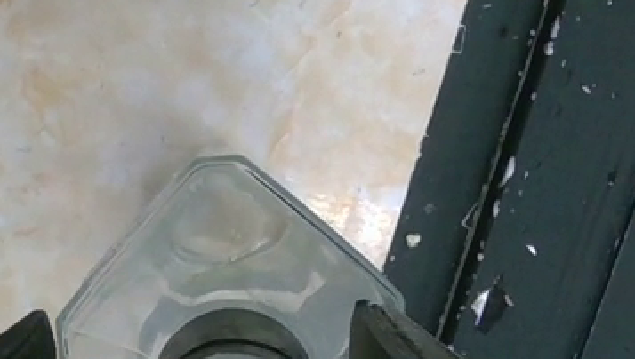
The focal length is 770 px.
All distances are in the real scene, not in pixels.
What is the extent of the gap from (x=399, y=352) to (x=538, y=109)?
0.910 feet

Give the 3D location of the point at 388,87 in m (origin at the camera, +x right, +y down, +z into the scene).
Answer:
(0.031, -0.042, 0.367)

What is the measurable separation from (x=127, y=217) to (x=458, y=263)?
0.160m

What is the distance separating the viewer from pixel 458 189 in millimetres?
379

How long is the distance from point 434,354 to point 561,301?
28.1 centimetres

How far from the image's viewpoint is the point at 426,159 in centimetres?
37.5

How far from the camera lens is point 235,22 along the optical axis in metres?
0.355

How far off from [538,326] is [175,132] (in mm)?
197

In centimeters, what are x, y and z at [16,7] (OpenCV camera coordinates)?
(-13.8, -7.9, 34.1)

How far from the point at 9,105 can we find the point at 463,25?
0.700ft

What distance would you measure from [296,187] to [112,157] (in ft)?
0.285

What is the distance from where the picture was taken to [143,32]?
13.76 inches

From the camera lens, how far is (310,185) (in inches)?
14.38

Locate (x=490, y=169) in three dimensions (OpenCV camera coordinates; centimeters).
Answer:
(8.0, -0.4, 37.9)

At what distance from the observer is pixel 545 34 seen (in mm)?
375

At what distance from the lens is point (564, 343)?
1.258ft

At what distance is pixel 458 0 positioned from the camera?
1.208 feet

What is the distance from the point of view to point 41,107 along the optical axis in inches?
13.61
